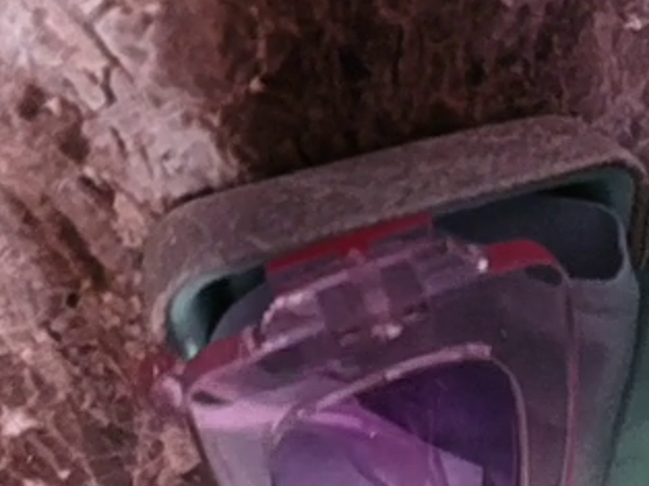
Prompt: Find the real distance, not the image one, between the purple-tinted sunglasses at (391, 482) and the open case at (391, 172). Tell me briefly.
Response: ~39 mm

Prompt: From this vantage point, how far off is the open case at (391, 172)? Tell me briefly.
Response: 85 mm, roughly.

Prompt: Let me know the depth of the purple-tinted sunglasses at (391, 482). Answer in a sentence.
Response: The purple-tinted sunglasses at (391, 482) sit about 88 mm away.

Prompt: What depth does the camera see the spot at (331, 276) at? Answer in a sentence.
Response: The spot at (331, 276) sits about 74 mm away.

Prompt: For this image, is the spot at (480, 305) less than 160 mm away from the camera? Write 1 for yes and 0 for no.
Response: 1

Prompt: In this picture, how far from the camera is the spot at (213, 185)? Tell me briefly.
Response: About 89 mm.

